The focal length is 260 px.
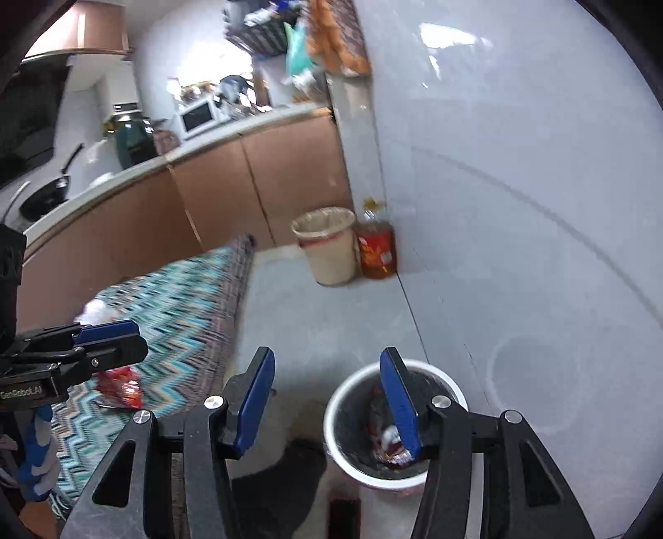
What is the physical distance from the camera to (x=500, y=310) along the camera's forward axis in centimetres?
28.0

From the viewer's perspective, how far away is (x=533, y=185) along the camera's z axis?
164 mm

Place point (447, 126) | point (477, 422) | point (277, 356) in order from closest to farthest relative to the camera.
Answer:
point (477, 422), point (447, 126), point (277, 356)

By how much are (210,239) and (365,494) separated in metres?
1.436

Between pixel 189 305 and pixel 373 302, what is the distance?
760mm

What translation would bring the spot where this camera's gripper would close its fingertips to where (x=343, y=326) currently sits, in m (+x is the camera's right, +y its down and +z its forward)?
(0.059, 0.106, 0.839)

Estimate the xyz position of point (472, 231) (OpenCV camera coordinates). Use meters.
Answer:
(0.215, -0.085, 0.331)

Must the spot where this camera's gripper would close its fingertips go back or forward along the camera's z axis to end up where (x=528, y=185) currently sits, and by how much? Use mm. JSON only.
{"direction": "forward", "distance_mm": 42}

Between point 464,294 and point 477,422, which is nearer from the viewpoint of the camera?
point 477,422

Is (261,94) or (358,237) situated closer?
(358,237)

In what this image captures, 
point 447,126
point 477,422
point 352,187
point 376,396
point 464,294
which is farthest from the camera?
point 352,187

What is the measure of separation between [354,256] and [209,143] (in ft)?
3.057

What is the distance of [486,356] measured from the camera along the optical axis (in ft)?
1.105

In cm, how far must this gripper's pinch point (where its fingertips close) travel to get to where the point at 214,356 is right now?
23.3

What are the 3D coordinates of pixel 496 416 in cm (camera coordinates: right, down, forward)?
(26.2, 19.7, 29.5)

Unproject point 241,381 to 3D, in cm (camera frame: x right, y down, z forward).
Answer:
(-3.3, 3.6, 9.0)

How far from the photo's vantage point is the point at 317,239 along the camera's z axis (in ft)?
3.280

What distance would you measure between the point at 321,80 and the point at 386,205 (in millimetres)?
588

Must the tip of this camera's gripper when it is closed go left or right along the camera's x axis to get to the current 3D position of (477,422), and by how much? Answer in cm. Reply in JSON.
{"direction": "right", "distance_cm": 5.0}

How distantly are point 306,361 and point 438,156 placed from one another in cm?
74.0

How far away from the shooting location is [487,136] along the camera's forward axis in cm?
21.2

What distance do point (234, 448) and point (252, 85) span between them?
1.844 metres

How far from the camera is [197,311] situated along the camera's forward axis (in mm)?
390

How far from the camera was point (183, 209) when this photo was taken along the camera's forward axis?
1.229m

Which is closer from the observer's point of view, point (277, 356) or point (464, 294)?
point (464, 294)

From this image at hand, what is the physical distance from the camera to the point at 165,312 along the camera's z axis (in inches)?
16.35

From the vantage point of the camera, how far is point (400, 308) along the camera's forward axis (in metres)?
0.980
